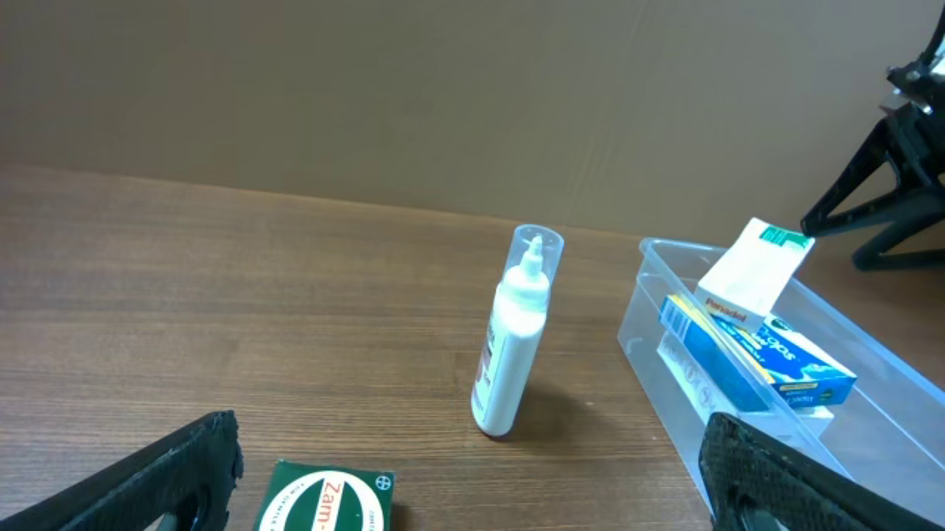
<question>Tell me the x, y, z offset in cm from the gripper's fingertips to the green pack, along camera axes x right, y down, z forward.</question>
<answer>(-7.1, 7.7, 13.2)</answer>
<question>Using the camera's axis convention (x right, y down, z forward), give the vector in cm that goes from the gripper's fingertips to the white bottle.</question>
<answer>(2.9, -1.9, 18.0)</answer>
